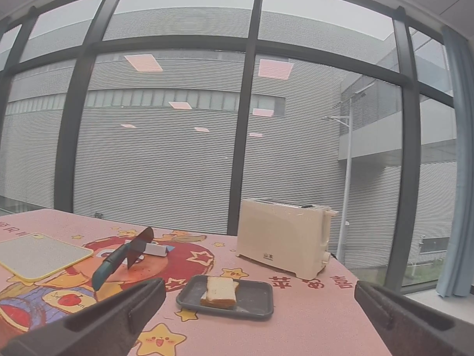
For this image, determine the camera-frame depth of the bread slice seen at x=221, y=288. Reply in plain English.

The distance from the camera to the bread slice seen at x=221, y=288 is 32.7 cm.

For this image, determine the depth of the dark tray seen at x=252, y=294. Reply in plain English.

The distance from the camera to the dark tray seen at x=252, y=294 is 35.2 cm.

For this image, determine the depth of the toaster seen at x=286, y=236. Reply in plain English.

The distance from the camera to the toaster seen at x=286, y=236 is 46.5 cm.

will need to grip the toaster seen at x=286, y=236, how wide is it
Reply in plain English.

Edge to edge, the toaster seen at x=286, y=236 spans 16.2 cm.

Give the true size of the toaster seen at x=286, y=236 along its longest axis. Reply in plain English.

End to end, the toaster seen at x=286, y=236 spans about 23.8 cm.

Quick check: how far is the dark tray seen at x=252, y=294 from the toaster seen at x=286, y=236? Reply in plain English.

The straight-line distance between the dark tray seen at x=252, y=294 and the toaster seen at x=286, y=236 is 15.9 cm.

